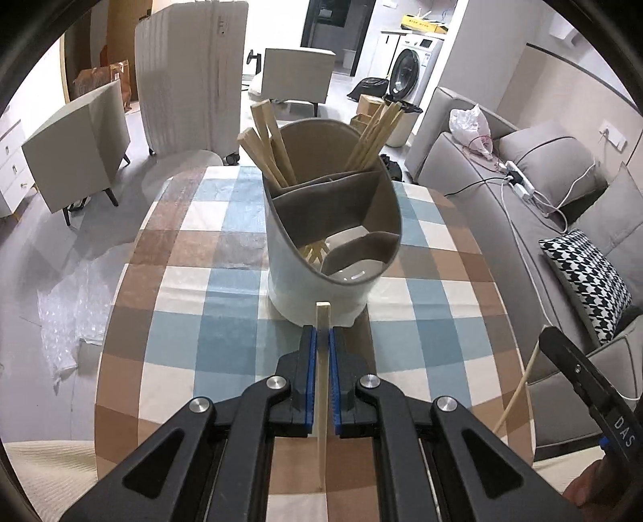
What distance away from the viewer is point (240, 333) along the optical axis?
247 millimetres

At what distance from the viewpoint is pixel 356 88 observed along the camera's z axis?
5.675ft

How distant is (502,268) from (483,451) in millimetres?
681

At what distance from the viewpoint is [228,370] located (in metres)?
0.22

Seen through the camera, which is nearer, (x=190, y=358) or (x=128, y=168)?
(x=190, y=358)

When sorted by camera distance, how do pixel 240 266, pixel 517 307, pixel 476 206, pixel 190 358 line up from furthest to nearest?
pixel 476 206 > pixel 517 307 > pixel 240 266 > pixel 190 358

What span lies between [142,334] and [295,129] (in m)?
0.26

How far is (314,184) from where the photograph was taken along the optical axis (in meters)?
0.17

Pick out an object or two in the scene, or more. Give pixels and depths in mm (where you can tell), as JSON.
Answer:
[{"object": "counter", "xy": [193, 281], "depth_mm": 268}, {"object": "white round holder", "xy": [317, 264]}]

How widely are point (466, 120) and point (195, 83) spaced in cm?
96.7

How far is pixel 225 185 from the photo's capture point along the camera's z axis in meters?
0.37

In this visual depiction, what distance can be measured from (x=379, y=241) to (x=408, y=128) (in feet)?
4.58

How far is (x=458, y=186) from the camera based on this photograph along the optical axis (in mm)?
747

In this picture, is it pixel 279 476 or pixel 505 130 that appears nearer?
pixel 279 476

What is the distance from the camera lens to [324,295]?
0.19m

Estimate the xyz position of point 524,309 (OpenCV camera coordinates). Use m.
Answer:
(0.505, 0.088, 0.457)

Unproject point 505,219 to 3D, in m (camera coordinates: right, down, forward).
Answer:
(0.517, -0.155, 0.540)

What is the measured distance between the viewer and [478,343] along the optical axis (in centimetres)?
28.9
